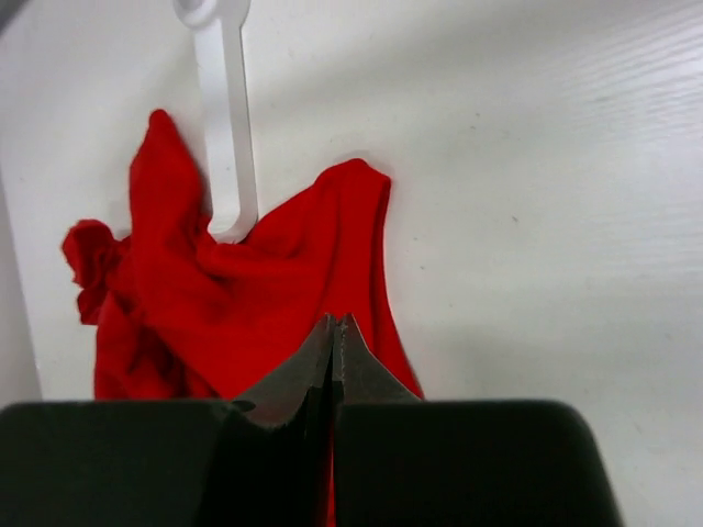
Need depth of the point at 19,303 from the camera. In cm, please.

67.9 centimeters

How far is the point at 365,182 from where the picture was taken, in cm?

26.3 centimeters

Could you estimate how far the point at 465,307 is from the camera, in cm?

24.6 centimeters

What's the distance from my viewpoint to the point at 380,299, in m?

0.274 meters

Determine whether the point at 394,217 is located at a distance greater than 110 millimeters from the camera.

yes

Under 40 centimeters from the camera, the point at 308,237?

yes

